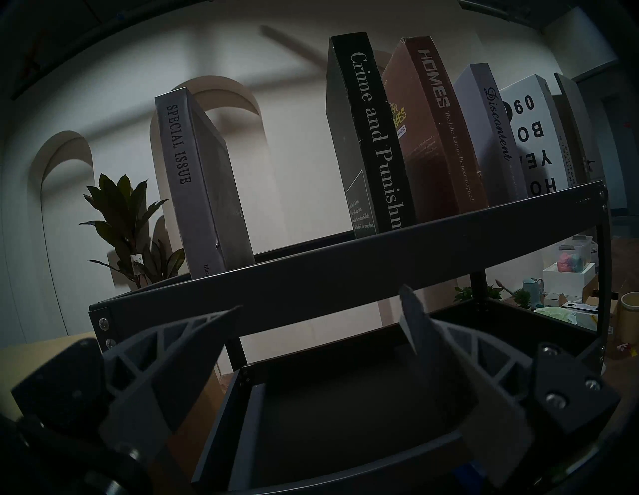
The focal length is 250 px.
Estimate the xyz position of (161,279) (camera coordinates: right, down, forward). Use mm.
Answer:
(-993, 197, 1476)

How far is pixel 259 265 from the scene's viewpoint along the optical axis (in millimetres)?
202

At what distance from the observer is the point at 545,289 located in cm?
133.9

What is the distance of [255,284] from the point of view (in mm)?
204

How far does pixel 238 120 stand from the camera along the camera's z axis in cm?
177.3

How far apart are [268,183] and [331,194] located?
19.77 inches

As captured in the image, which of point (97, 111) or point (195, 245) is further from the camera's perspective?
point (97, 111)

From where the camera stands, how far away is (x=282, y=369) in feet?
1.907

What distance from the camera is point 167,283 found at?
0.342m

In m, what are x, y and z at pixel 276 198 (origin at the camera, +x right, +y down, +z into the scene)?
(-0.296, -0.380, 1.815)

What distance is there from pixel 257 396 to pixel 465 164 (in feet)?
1.915

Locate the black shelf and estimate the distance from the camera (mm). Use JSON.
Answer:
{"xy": [346, 272], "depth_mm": 212}

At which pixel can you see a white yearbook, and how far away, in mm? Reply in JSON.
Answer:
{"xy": [533, 138], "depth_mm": 282}

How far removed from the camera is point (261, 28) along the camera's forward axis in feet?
5.192

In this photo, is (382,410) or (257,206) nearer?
(382,410)

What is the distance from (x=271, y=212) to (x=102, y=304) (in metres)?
1.657

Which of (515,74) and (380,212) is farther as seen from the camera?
(515,74)

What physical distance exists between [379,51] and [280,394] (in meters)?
2.285

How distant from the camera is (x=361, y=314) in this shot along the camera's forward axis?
5.762 feet

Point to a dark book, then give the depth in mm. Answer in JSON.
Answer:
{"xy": [370, 133], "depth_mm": 229}
